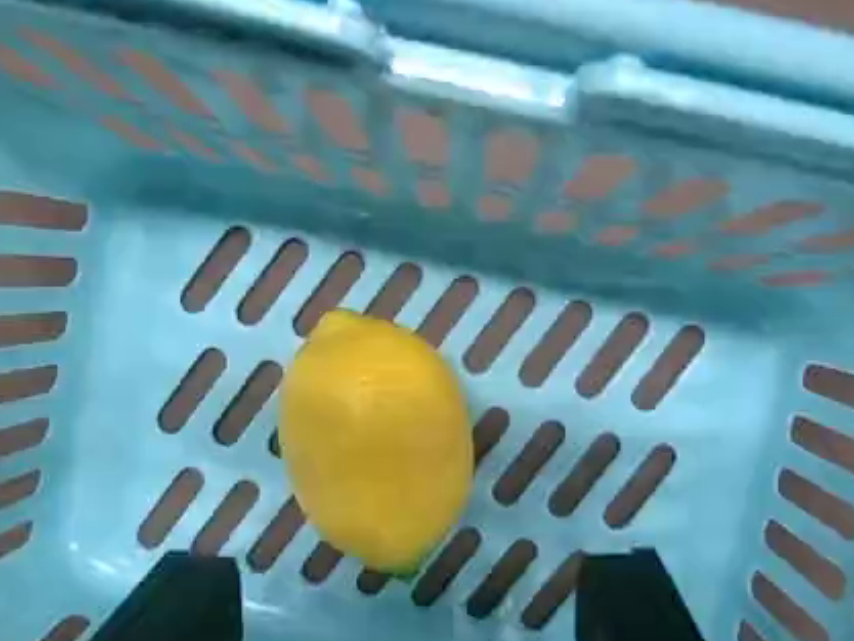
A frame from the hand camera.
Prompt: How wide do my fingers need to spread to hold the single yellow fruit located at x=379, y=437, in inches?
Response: 3

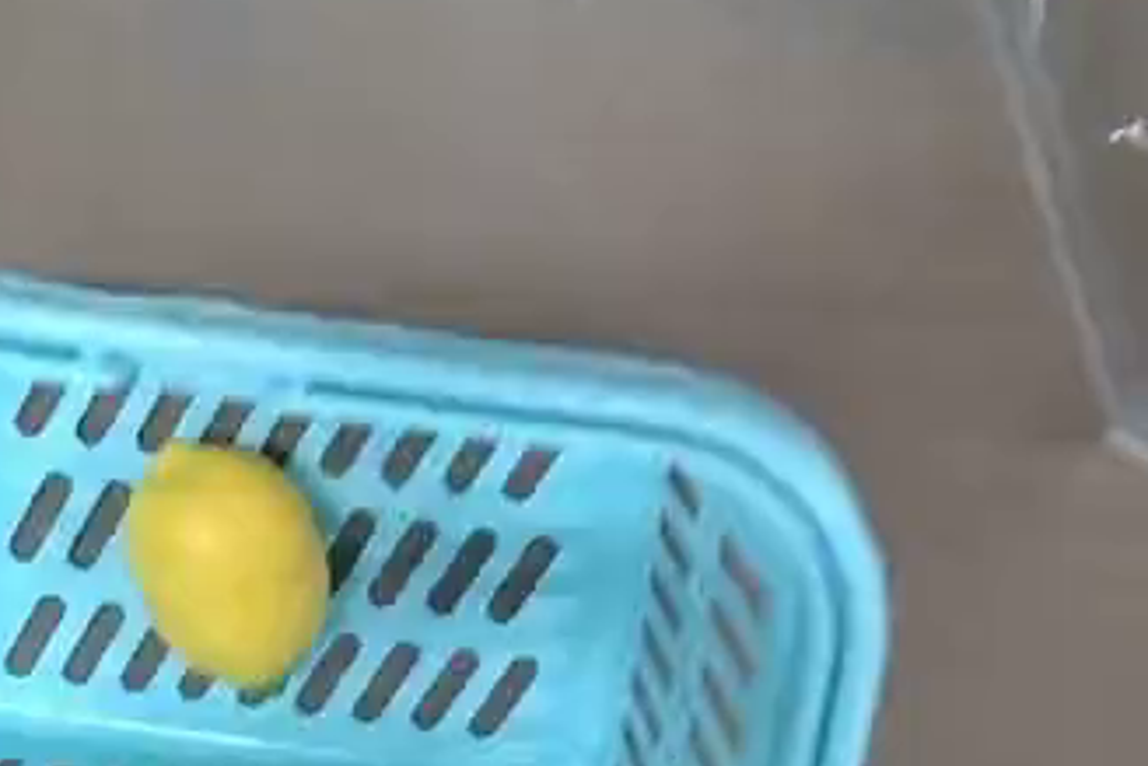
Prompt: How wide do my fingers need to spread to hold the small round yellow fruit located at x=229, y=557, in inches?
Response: 3

